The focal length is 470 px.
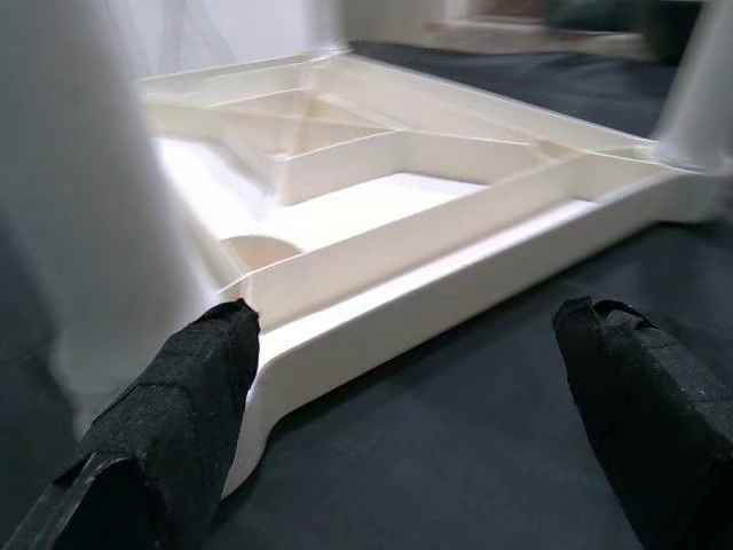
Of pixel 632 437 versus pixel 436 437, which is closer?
pixel 632 437

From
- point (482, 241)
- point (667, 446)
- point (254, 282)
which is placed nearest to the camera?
point (667, 446)

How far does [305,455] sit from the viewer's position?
16.3cm

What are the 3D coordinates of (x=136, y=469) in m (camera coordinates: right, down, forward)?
(-0.029, 0.025, 0.058)

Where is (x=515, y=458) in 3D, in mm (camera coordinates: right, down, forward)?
(52, 65, 159)

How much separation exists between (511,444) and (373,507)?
54mm

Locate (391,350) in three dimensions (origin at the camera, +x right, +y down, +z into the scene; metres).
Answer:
(0.010, 0.033, 0.194)

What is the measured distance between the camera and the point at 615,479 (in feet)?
0.259

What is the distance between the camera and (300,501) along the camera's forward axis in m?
0.150

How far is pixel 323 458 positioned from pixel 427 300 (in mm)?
75

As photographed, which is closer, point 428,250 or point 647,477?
point 647,477

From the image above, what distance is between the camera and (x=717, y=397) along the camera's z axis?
6.5 centimetres

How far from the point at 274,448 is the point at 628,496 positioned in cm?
12.1

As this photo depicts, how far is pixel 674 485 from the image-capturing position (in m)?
0.066

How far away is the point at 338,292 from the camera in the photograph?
18.8 cm

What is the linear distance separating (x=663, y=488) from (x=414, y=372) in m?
0.130

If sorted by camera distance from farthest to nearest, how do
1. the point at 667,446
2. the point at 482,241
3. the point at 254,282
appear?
1. the point at 482,241
2. the point at 254,282
3. the point at 667,446

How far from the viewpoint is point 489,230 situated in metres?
0.236

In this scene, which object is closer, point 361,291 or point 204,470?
point 204,470

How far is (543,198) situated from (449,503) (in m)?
0.179

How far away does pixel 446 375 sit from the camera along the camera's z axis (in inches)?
7.60

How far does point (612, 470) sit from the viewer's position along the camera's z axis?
0.263 ft
